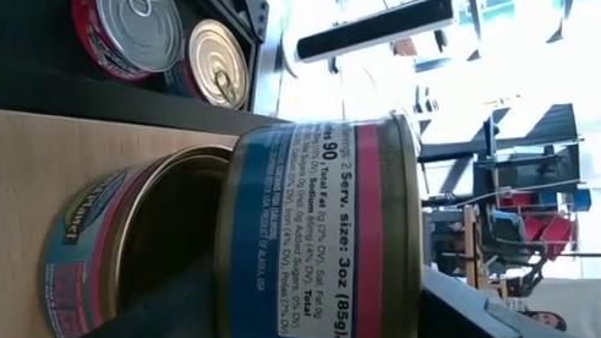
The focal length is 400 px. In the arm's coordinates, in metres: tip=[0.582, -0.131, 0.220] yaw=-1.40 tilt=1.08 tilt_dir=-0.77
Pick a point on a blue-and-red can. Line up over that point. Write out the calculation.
Blue-and-red can: at (316, 234)
Where the gripper would land: (127, 267)
Error right in the picture ~ -0.024 m, ignoring height (the point only appears right of the landing spot because of the viewpoint)
Error up in the picture ~ 0.006 m
Picture right, in the arm's axes = (cos(yaw), sin(yaw)) = (cos(-1.40), sin(-1.40)) = (0.170, -0.985)
Picture up, in the arm's axes = (-sin(yaw), cos(yaw)) = (0.985, 0.170)
Move = error right * picture right + error up * picture up = -0.024 * (0.170, -0.985) + 0.006 * (0.985, 0.170) = (0.002, 0.025) m
Goal = tip + move = (0.582, -0.131) + (0.002, 0.025) = (0.584, -0.106) m
Distance to move = sqrt(0.002**2 + 0.025**2) = 0.025 m
Lined up to begin with (within 0.02 m)? 0.025 >= 0.02, so no
